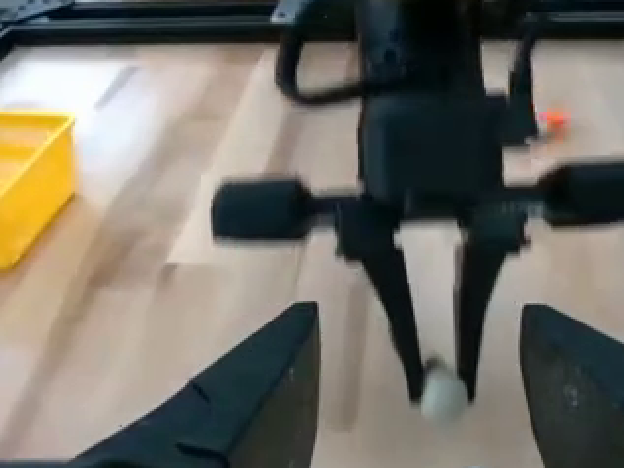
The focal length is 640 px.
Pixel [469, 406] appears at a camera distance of 30.9 cm.
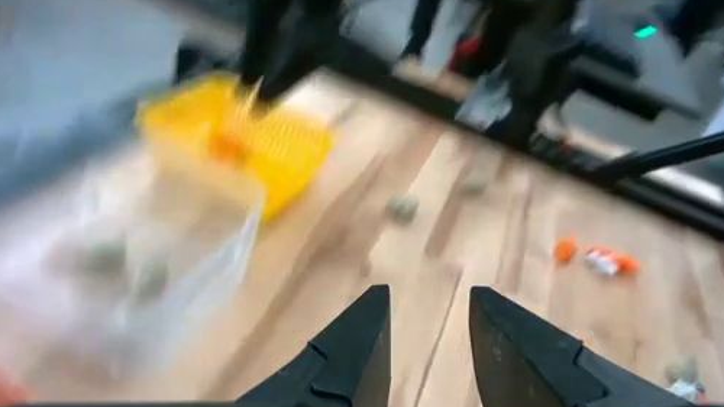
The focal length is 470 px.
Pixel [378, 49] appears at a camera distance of 31.9 cm.
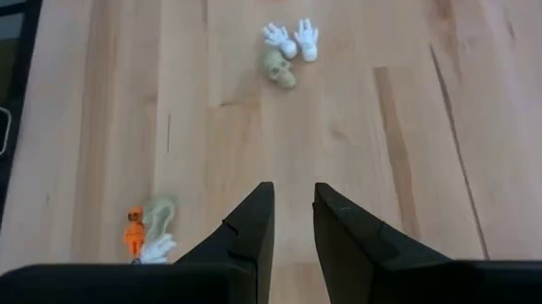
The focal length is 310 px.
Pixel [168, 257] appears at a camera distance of 22.5 cm.
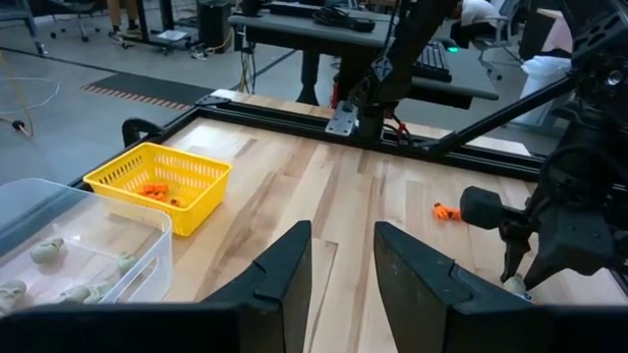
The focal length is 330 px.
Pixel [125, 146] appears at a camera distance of 61.1 cm.
